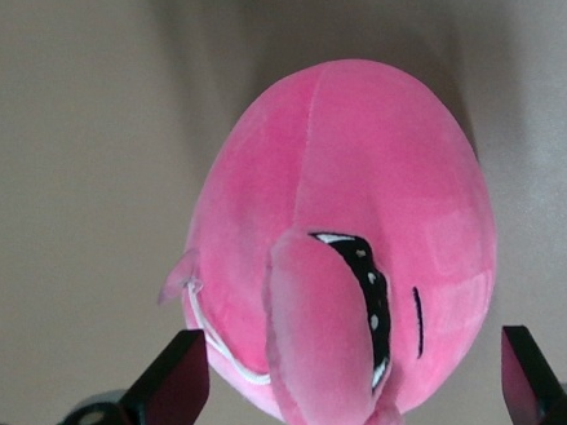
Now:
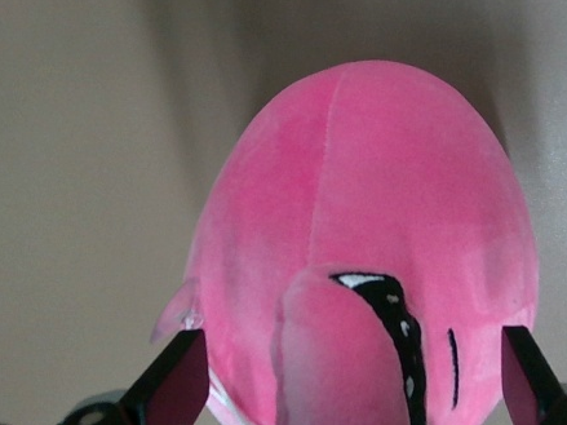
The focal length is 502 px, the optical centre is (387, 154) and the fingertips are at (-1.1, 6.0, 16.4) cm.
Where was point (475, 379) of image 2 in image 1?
[438, 331]
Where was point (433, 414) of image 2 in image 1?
[399, 358]
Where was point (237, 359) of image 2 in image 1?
[232, 316]
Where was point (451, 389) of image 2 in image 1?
[416, 339]
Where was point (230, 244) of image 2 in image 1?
[226, 218]
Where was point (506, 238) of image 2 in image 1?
[464, 211]
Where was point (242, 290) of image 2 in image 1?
[236, 256]
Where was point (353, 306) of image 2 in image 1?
[327, 255]
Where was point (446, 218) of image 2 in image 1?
[411, 194]
